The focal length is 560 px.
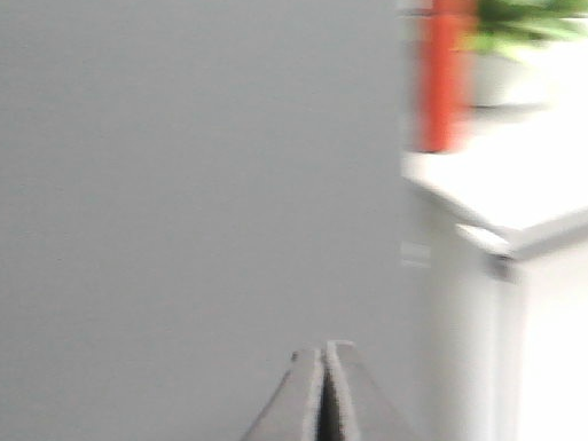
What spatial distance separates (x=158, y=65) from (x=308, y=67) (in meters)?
0.121

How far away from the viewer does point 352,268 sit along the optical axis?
0.557 metres

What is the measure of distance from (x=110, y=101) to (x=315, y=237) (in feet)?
0.705

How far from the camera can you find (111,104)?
0.421 meters

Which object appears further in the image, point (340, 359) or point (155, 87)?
point (155, 87)

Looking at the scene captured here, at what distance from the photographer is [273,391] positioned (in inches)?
22.05

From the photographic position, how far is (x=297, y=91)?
18.55 inches

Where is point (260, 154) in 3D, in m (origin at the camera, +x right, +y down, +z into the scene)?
(-0.028, -0.056, 0.480)

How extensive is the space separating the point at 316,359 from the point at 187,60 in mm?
366

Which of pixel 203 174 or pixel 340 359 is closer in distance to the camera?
pixel 340 359

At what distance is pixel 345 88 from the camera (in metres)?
0.487

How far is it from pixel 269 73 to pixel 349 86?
0.241 ft

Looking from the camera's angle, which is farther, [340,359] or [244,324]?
[244,324]

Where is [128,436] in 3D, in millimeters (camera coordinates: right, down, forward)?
(-148, 195, 516)

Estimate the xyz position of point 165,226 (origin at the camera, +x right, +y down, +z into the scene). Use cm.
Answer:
(-10.5, 0.5, 46.9)

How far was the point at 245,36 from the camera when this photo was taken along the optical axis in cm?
44.0

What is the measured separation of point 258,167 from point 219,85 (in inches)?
3.01

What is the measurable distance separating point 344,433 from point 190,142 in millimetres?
394

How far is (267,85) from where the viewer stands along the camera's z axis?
45.9 cm

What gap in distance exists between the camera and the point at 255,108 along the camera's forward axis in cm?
46.3

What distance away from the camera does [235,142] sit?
0.467m
